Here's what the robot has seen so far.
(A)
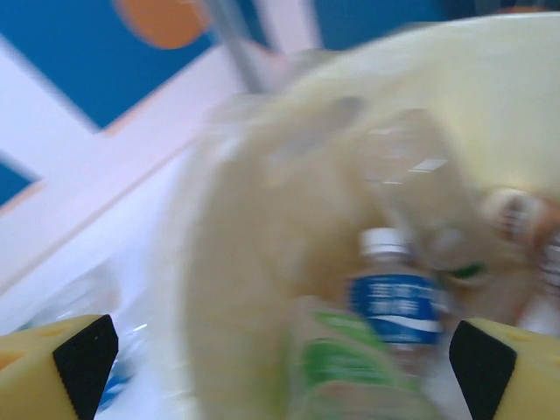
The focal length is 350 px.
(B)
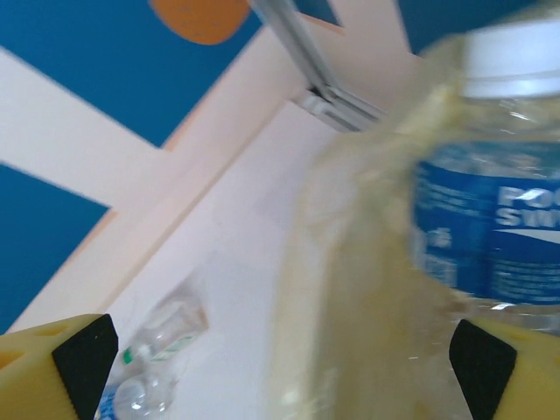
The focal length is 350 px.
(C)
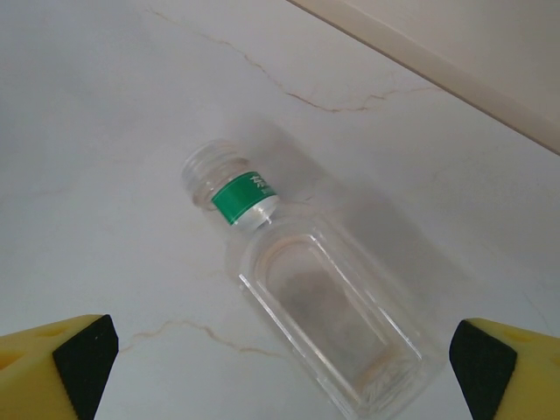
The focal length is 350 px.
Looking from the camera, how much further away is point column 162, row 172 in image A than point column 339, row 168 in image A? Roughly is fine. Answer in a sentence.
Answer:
How much farther point column 162, row 172 in image A is than point column 339, row 168 in image A from the camera: 417 millimetres.
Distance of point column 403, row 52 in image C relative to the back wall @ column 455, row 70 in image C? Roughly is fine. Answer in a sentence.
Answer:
The estimated distance from point column 403, row 52 in image C to the back wall @ column 455, row 70 in image C is 39 millimetres.
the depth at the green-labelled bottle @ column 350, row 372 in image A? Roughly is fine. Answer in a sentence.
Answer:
The z-distance from the camera to the green-labelled bottle @ column 350, row 372 in image A is 157 millimetres.
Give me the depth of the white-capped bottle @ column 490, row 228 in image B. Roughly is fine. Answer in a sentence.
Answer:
In camera coordinates, the white-capped bottle @ column 490, row 228 in image B has a depth of 114 millimetres.
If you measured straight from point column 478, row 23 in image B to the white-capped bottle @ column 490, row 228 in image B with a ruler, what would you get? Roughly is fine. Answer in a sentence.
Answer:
The Euclidean distance from point column 478, row 23 in image B to the white-capped bottle @ column 490, row 228 in image B measures 220 millimetres.
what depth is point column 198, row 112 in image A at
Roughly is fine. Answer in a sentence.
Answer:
In camera coordinates, point column 198, row 112 in image A has a depth of 650 millimetres.
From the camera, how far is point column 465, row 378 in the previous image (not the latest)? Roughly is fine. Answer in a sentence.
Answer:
Point column 465, row 378 in the previous image (not the latest) has a depth from the camera of 88 millimetres.
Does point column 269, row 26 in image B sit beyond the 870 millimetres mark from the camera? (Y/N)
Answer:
N.
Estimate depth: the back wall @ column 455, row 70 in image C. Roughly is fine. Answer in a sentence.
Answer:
Seen from the camera, the back wall @ column 455, row 70 in image C lies at a depth of 233 millimetres.
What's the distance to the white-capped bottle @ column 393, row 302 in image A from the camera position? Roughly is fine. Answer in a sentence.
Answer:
The white-capped bottle @ column 393, row 302 in image A appears at a camera distance of 240 millimetres.
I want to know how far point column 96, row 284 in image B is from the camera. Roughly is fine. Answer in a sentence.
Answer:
The distance from the camera to point column 96, row 284 in image B is 627 millimetres.
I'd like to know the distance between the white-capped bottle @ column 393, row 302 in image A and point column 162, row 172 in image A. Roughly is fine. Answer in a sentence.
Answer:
Measured in 3D, the distance from the white-capped bottle @ column 393, row 302 in image A to point column 162, row 172 in image A is 537 millimetres.
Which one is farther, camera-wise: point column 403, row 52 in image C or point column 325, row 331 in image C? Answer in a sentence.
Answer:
From the camera's viewpoint, the farther of point column 403, row 52 in image C and point column 325, row 331 in image C is point column 403, row 52 in image C.
